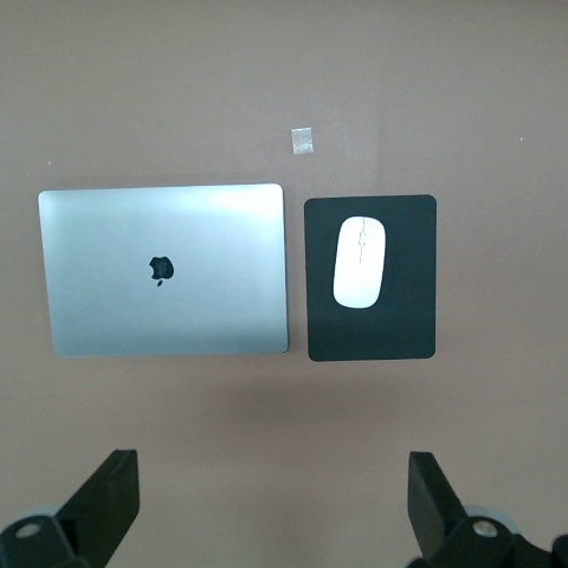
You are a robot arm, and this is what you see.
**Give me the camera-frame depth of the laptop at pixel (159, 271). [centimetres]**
56.9 cm.

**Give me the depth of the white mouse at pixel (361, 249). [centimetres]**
56.9 cm.

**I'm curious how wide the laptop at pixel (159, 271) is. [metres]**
0.210 m.

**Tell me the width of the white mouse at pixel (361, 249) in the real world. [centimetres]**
5.7 cm.

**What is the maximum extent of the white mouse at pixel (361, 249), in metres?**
0.115 m.

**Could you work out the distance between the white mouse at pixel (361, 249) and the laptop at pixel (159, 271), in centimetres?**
25.2 cm.

